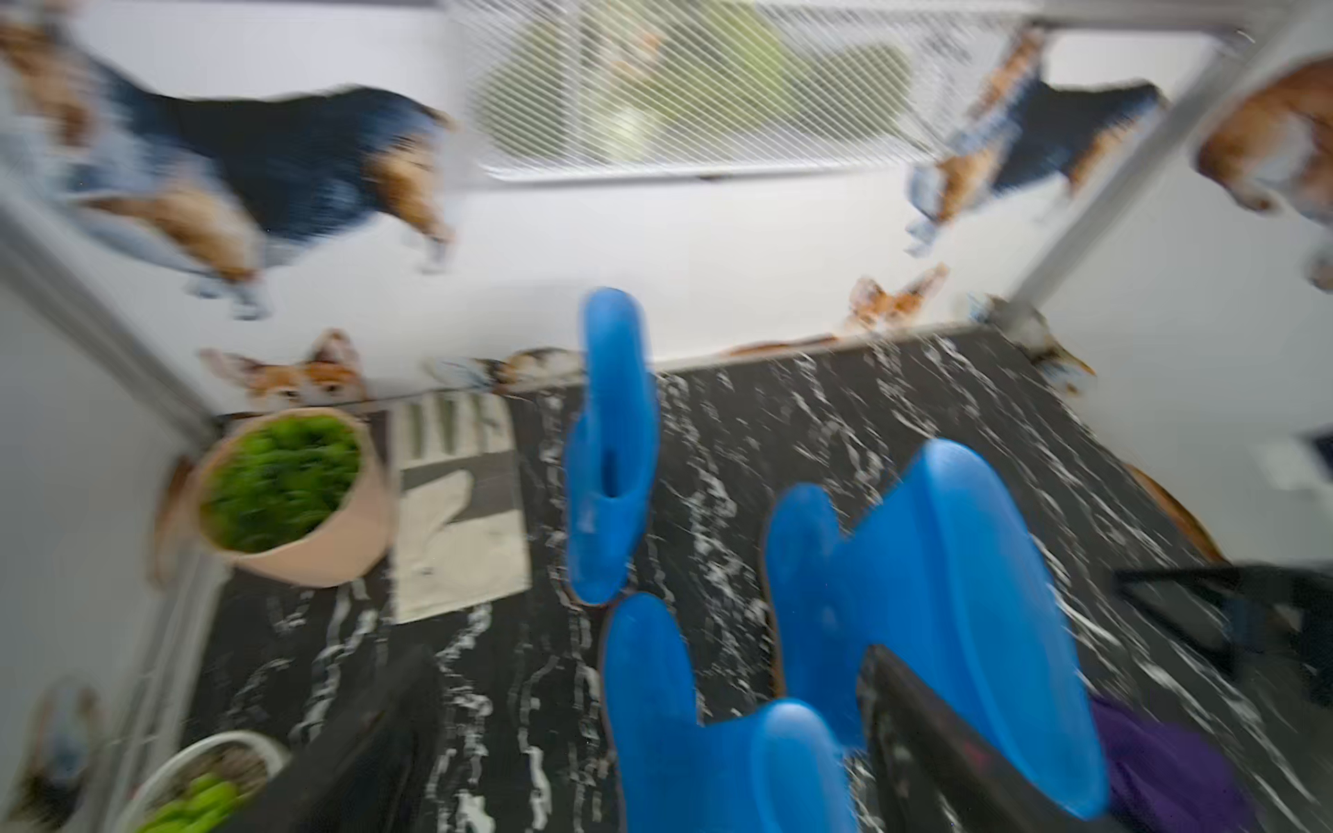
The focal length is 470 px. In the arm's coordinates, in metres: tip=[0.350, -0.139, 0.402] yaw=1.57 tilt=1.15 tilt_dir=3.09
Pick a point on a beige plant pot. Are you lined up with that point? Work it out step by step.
Beige plant pot: pixel (289, 491)
Going straight down, the gripper lands at: (602, 778)
Error right in the picture ≈ -0.280 m
Error up in the picture ≈ 0.179 m
Picture right, in the arm's axes = (cos(yaw), sin(yaw)) = (cos(1.57), sin(1.57)) = (0.001, 1.000)
Picture up, in the arm's axes = (-sin(yaw), cos(yaw)) = (-1.000, 0.001)
Move = error right × picture right + error up × picture up = -0.280 × (0.001, 1.000) + 0.179 × (-1.000, 0.001) = (-0.179, -0.280) m
Target = tip + move = (0.350, -0.139) + (-0.179, -0.280) = (0.171, -0.419) m
Length of the move = √((-0.179)² + (-0.280)²) = 0.332 m
Lined up (within 0.02 m)? 0.332 ≥ 0.02, so no
